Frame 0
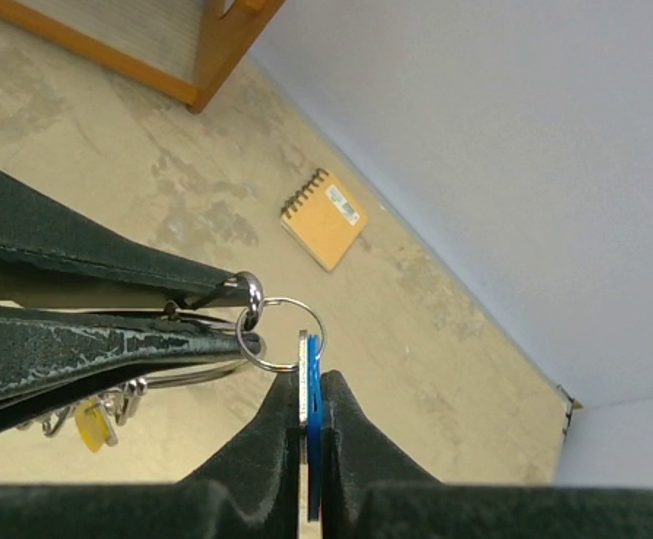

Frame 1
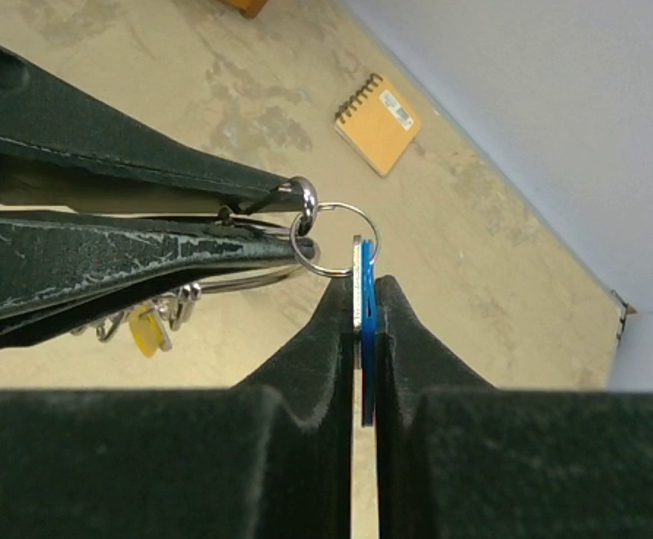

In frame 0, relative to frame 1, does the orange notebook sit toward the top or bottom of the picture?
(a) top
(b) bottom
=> (b)
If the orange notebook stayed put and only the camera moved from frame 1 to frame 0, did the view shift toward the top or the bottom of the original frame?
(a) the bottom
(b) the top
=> (b)
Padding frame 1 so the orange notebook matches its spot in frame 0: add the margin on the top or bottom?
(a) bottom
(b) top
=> (b)
